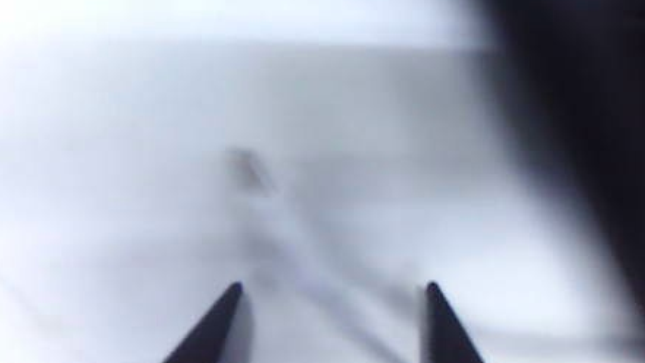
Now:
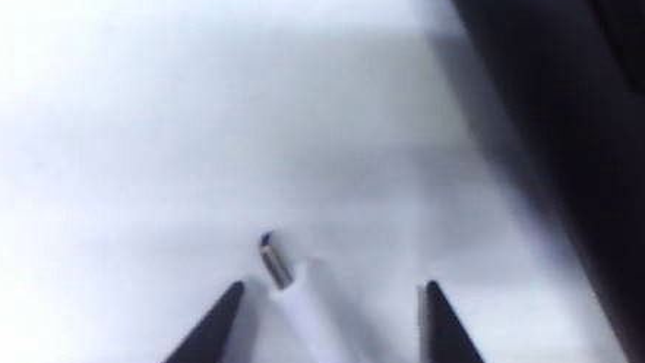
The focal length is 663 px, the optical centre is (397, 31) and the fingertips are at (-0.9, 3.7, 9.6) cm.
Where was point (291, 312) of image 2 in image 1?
[273, 218]
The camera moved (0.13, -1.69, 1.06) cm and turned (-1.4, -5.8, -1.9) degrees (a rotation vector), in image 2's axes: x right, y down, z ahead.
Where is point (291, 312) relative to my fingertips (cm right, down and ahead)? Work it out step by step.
Same point in image 1: (273, 218)
Lens distortion: small
Corrected for the turn = (273, 218) rotated by (1.4, 5.8, 1.9) degrees = (336, 195)
Shift in y = 195 − 312 = -117 px
Pixels from centre = 195 − 31 = 164 px
Depth = (focal length × move down − pixels from centre × move ahead) / shift = (663 × (-1.69) − 164 × 1.06) / (-117) = (-1120.47 − 173.84) / (-117) = -1294.31 / (-117) = 11.1 cm
Right of the camera = (x − centre x) × depth / focal length = (291 − 397) × 11.1 / 663 = -1.8 cm
Down from the camera = (y − centre y) × depth / focal length = (312 − 31) × 11.1 / 663 = 4.7 cm
From the fingertips = (right, down, depth) − fingertips = (-1.8, 4.7, 11.1) − (-0.9, 3.7, 9.6) = (-0.9, 1.0, 1.5) cm
Would closing now pinch that exact spot? maybe
